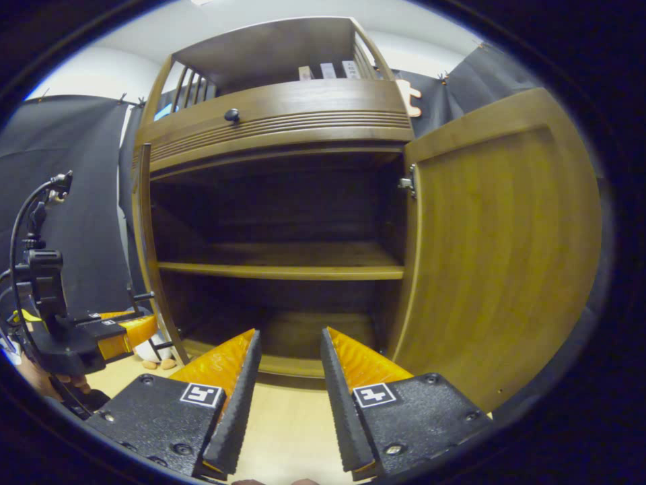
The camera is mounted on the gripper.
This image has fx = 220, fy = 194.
estimated depth of the spot at pixel (284,362): 426 millimetres.
estimated depth of the spot at pixel (252,284): 716 millimetres.
depth to the spot at pixel (188,373): 73 millimetres.
the spot at pixel (243,161) camera range: 317 millimetres.
